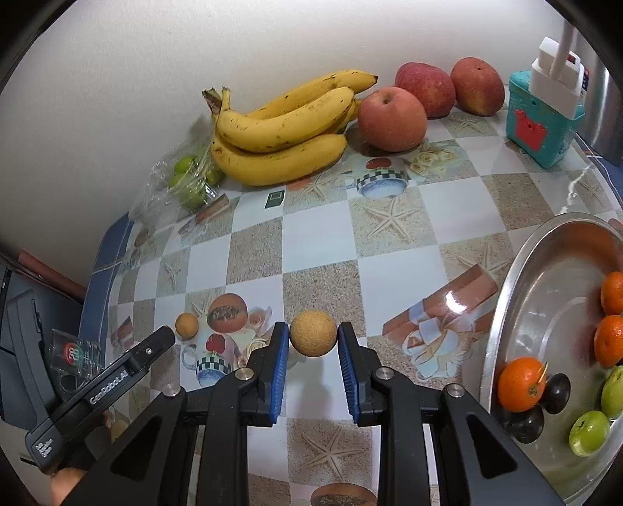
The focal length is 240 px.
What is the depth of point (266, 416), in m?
0.066
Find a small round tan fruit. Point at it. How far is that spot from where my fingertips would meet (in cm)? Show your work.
Where the fingertips would meet: pixel (312, 333), depth ≈ 12.9 cm
Small round tan fruit: pixel (312, 333), depth ≈ 11.5 cm
Ahead = object depth - fingertip depth = 11.5 - 12.9 = -1.4 cm
Right of the fingertips ≈ 0.0 cm
Down from the fingertips ≈ -0.4 cm
Distance = √(ahead² + right² + down²) = √((-1.4)² + 0.0² + (-0.4)²) = 1.5 cm
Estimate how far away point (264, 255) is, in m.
0.225
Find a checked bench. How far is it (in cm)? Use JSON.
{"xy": [312, 234], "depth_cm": 21.3}
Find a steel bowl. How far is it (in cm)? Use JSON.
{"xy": [502, 311], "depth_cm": 10.6}
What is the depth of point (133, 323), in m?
0.280
